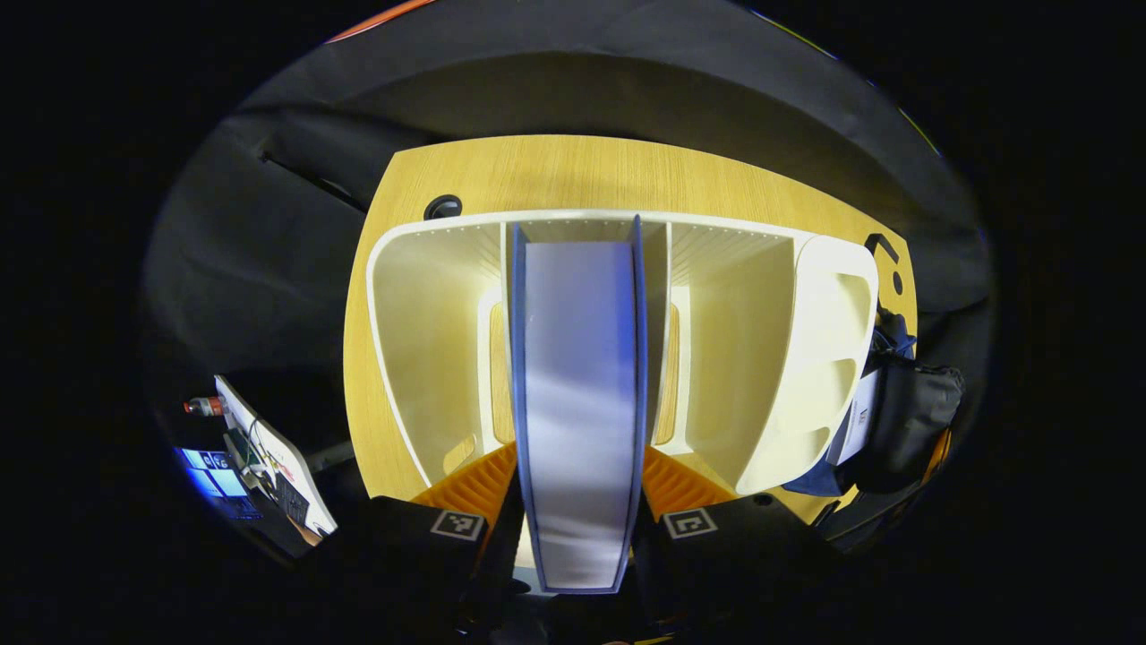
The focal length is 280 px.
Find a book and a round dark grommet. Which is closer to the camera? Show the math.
Book: pixel (581, 394), depth ~ 10.0 cm
Round dark grommet: pixel (442, 207), depth ~ 30.3 cm
Compare the depths: 10.0 < 30.3
Closer to the camera: book
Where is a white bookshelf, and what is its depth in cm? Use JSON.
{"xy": [420, 341], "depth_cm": 17.8}
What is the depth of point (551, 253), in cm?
10.1
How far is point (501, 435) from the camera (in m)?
0.285
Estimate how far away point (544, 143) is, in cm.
30.5
